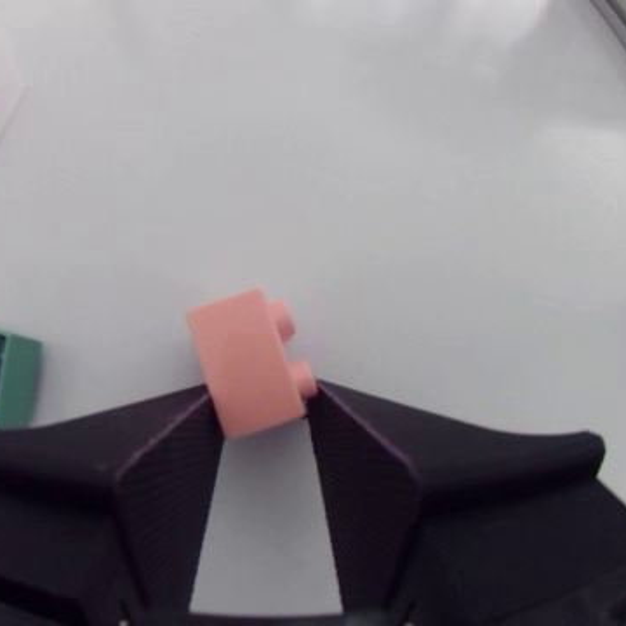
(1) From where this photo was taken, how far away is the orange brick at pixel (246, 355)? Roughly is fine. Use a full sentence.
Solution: The z-distance from the camera to the orange brick at pixel (246, 355) is 9cm.
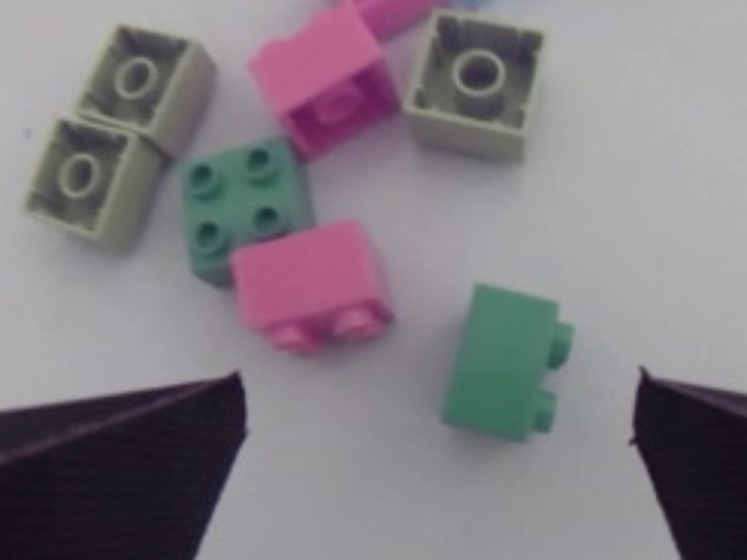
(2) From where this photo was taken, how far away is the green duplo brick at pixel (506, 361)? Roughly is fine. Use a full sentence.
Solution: The z-distance from the camera to the green duplo brick at pixel (506, 361) is 14cm.
